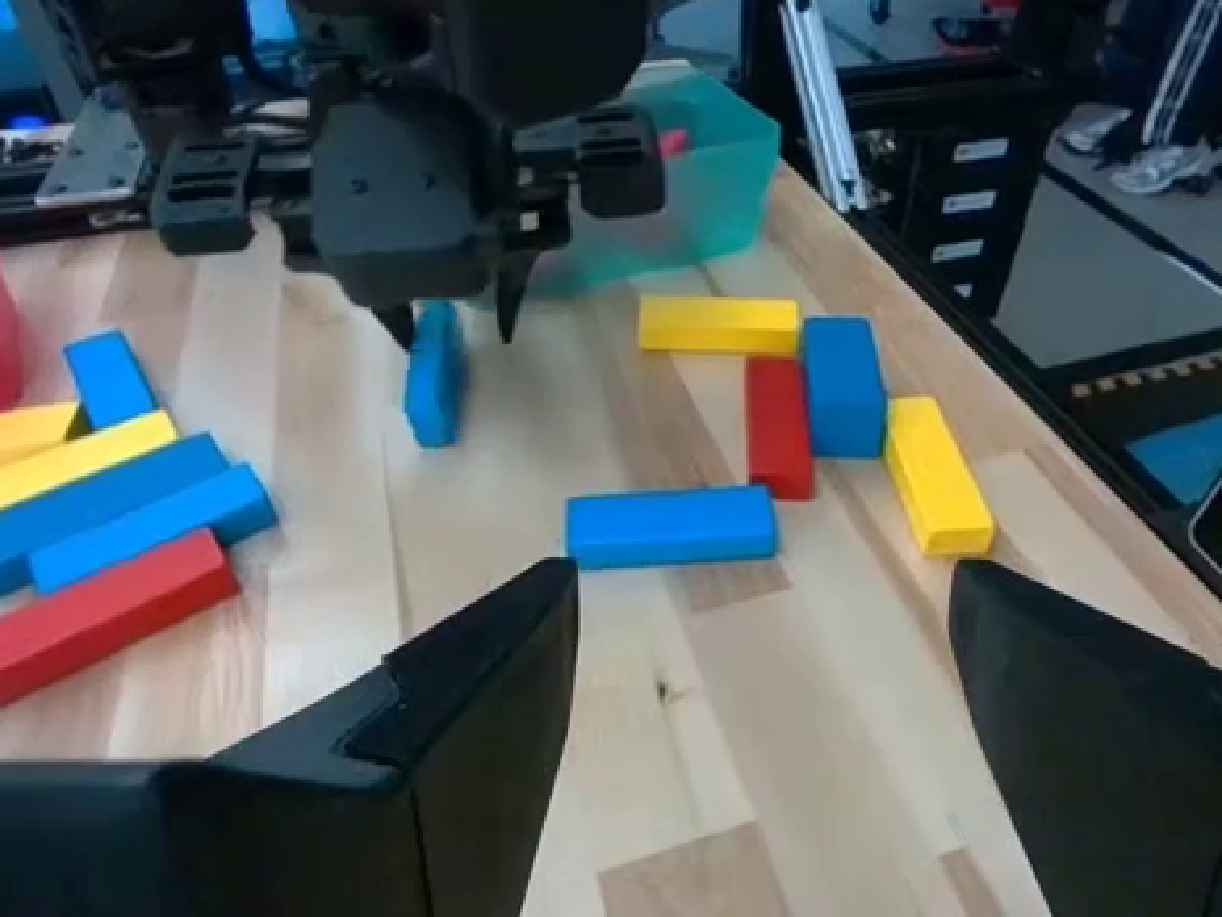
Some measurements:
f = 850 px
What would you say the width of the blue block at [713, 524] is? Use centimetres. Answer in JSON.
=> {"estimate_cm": 2.6}
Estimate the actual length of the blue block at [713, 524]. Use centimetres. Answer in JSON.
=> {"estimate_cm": 7.5}
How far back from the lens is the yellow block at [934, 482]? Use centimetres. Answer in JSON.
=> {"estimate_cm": 32.0}
